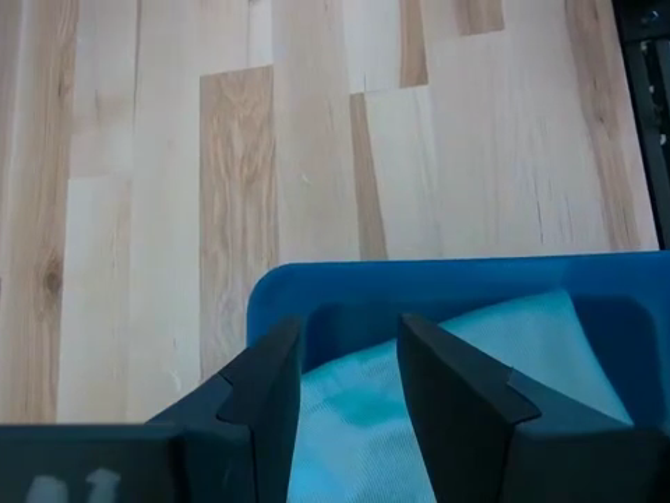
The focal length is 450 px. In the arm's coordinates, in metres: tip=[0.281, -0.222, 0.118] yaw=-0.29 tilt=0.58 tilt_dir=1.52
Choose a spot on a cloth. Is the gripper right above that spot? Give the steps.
Cloth: pixel (358, 453)
Spot straight below the gripper: (362, 344)
Offset right in the picture ~ -0.002 m
Offset up in the picture ~ -0.045 m
Picture right, in the arm's axes = (cos(yaw), sin(yaw)) = (cos(-0.29), sin(-0.29)) = (0.958, -0.286)
Picture up, in the arm's axes = (-sin(yaw), cos(yaw)) = (0.286, 0.958)
Move = offset right * picture right + offset up * picture up = -0.002 * (0.958, -0.286) + (-0.045) * (0.286, 0.958) = (-0.015, -0.043) m
Target = tip + move = (0.281, -0.222) + (-0.015, -0.043) = (0.266, -0.265) m
Length of the move = sqrt((-0.015)**2 + (-0.043)**2) = 0.046 m
Lined up (within 0.02 m)? 0.046 >= 0.02, so no
